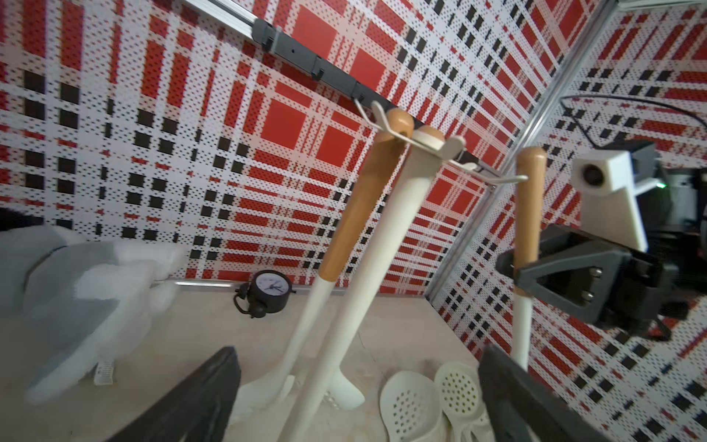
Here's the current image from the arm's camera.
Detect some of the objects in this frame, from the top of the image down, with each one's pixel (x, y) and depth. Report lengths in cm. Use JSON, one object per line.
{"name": "black round clock", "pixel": [268, 291], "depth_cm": 53.2}
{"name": "white slotted spoon", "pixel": [341, 393], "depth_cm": 22.5}
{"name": "white slotted spoon", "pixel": [460, 394], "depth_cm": 51.9}
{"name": "white slotted spoon", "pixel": [410, 408], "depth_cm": 46.5}

